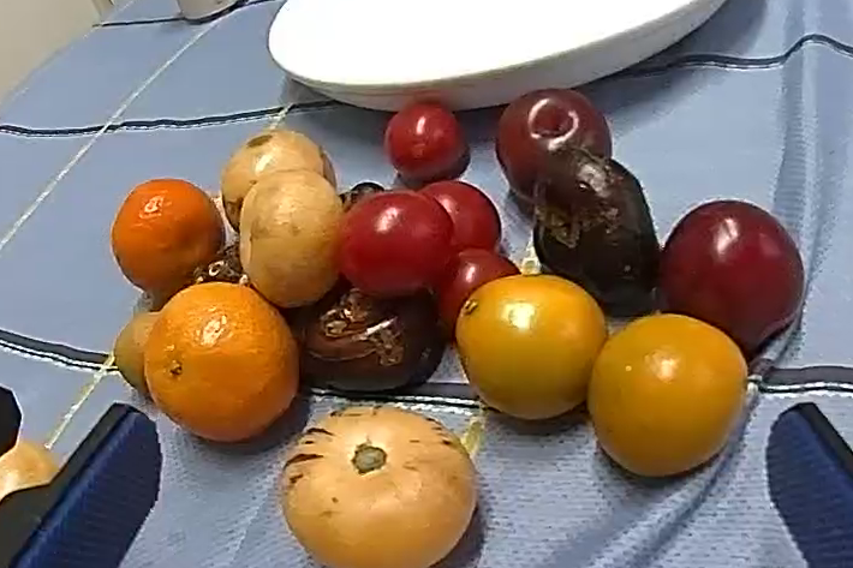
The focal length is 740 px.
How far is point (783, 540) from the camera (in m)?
0.146
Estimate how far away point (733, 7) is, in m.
0.331
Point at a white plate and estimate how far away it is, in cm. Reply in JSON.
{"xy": [475, 3], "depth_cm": 41.1}
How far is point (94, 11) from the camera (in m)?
1.502
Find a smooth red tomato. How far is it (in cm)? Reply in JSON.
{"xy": [395, 241], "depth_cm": 20.4}
